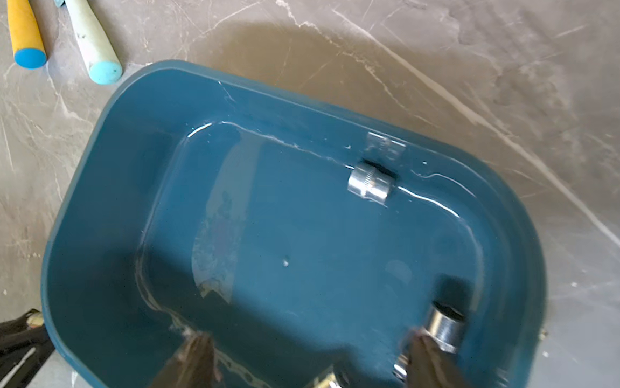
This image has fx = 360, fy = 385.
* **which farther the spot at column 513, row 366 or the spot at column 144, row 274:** spot at column 144, row 274
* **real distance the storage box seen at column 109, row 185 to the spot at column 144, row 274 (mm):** 69
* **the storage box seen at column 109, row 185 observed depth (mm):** 234
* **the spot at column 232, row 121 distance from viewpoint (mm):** 258
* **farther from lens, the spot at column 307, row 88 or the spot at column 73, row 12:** spot at column 73, row 12
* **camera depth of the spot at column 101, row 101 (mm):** 309
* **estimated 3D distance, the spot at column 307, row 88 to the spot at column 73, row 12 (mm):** 235
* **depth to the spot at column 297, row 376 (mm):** 227
